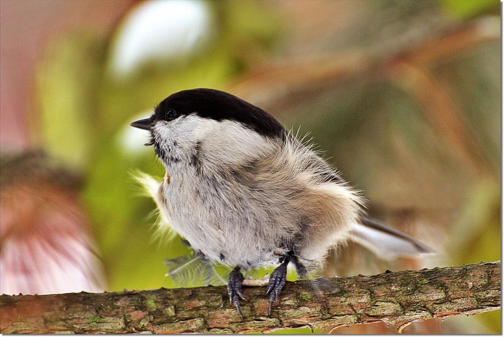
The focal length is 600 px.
Question: From this vantage point, how far off is the small bird at (255, 191)? [cm] Just the number.
Answer: 19.2

Question: Does the small bird at (255, 191) measure wider than 10 centimeters across? Yes or no?
Answer: no

